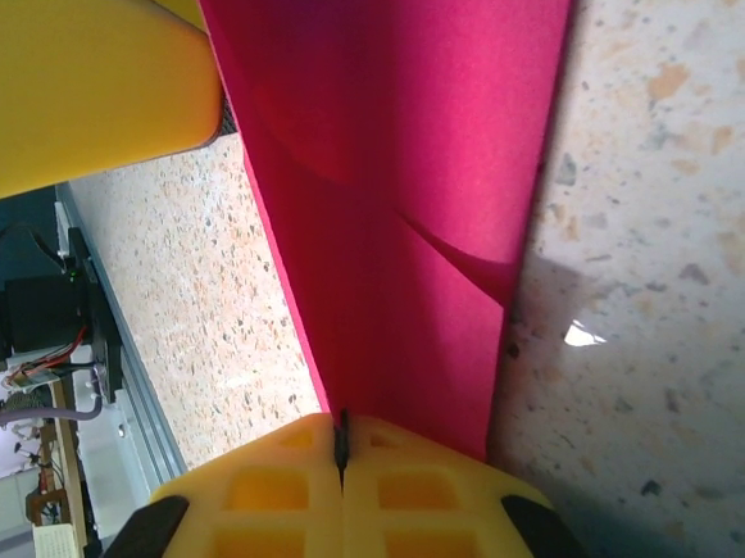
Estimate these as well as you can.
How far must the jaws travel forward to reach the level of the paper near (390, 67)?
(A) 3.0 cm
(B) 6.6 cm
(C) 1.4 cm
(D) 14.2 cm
C
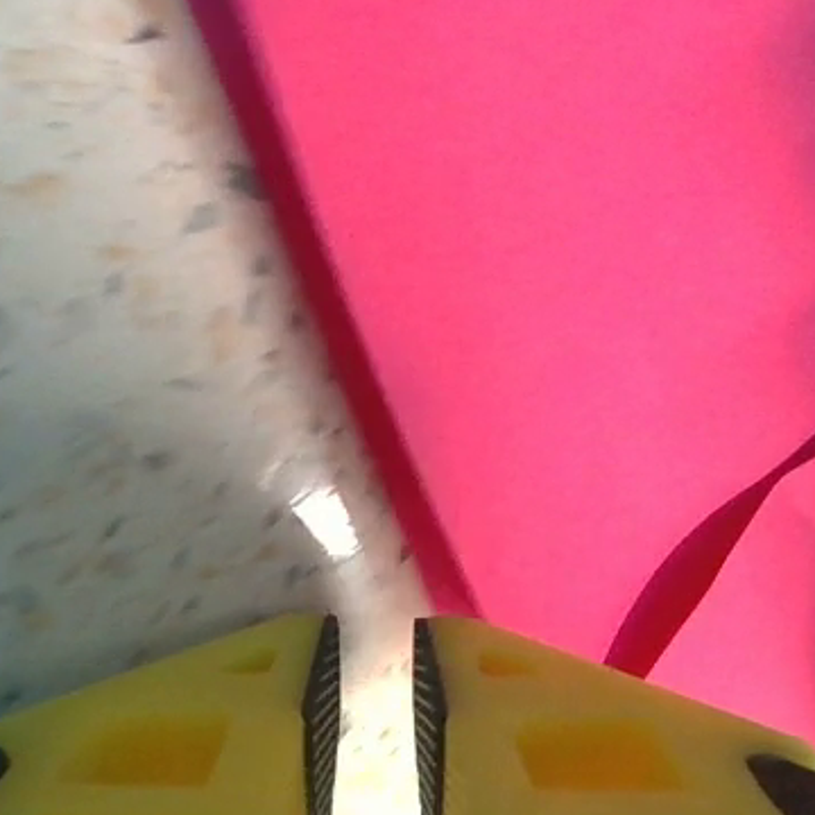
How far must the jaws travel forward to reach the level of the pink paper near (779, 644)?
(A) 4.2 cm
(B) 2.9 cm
A
